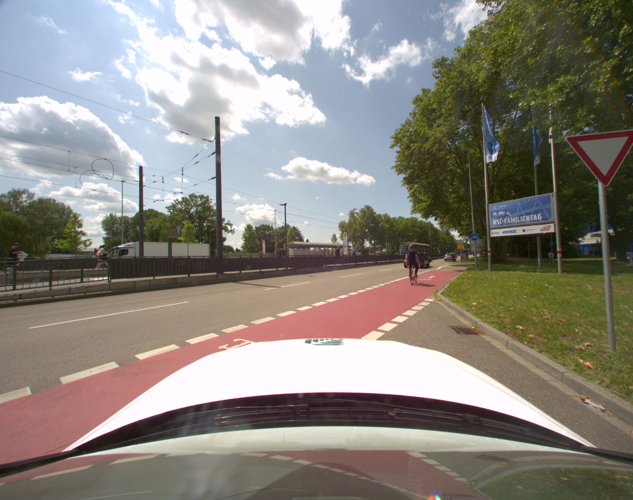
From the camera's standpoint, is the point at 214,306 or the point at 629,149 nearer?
the point at 629,149

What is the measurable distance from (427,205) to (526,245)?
66236mm

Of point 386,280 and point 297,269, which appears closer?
point 386,280

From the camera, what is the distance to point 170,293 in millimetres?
9014

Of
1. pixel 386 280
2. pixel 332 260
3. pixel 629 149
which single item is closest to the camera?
pixel 629 149

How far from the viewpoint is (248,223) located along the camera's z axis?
51270mm

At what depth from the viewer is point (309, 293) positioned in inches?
342

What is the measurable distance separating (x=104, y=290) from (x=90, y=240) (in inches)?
1252

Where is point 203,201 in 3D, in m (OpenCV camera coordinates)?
(-27.59, -10.87, 55.67)

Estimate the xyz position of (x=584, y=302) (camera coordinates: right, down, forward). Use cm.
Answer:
(598, 120, 538)

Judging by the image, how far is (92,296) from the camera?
26.1ft

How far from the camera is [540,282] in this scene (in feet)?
27.2

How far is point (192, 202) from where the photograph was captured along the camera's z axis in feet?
172

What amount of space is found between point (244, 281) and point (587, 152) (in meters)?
12.2

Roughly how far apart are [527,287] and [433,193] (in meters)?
22.0

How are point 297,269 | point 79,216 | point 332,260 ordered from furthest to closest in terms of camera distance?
point 79,216
point 332,260
point 297,269

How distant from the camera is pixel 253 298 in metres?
7.93

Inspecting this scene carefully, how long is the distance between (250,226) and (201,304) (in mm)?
45889

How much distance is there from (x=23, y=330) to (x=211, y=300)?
3.69m

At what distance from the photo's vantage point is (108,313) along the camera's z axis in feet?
19.5

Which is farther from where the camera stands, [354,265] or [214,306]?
[354,265]

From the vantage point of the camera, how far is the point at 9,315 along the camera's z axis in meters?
5.91

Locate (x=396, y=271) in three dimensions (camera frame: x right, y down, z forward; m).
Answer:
(5.83, 1.77, 18.17)
